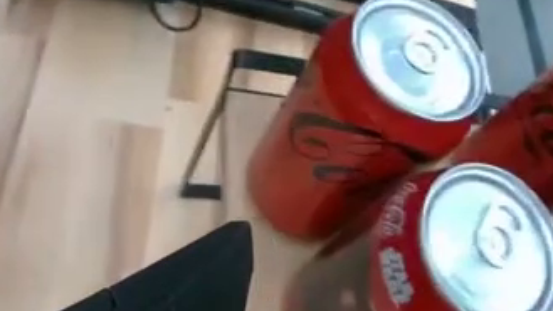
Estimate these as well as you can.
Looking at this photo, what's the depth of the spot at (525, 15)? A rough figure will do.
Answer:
approx. 198 centimeters
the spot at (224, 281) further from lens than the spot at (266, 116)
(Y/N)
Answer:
N
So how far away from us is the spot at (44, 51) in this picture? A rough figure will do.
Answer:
approx. 45 centimeters
